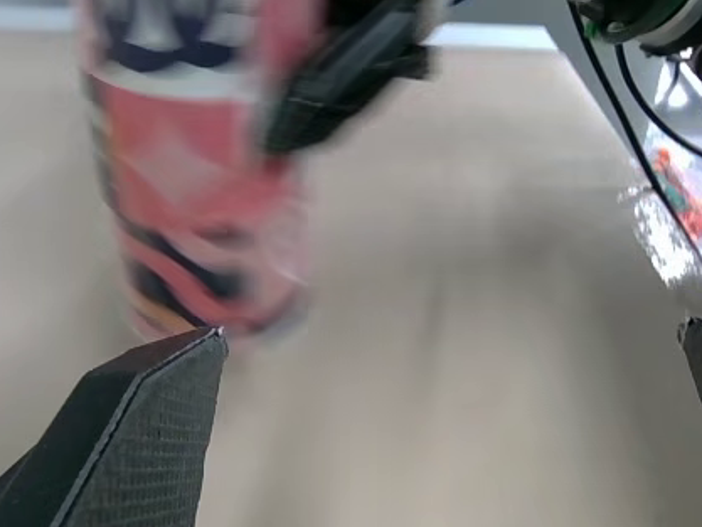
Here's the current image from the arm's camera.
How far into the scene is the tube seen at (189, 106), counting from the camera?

~19.7 centimetres.

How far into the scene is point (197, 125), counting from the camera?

~20.0 centimetres.

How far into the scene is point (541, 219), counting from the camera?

~36.5 centimetres.

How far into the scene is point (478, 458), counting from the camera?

~22.3 centimetres.

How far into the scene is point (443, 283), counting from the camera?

~31.5 centimetres.

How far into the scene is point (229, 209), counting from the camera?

~21.7 centimetres.

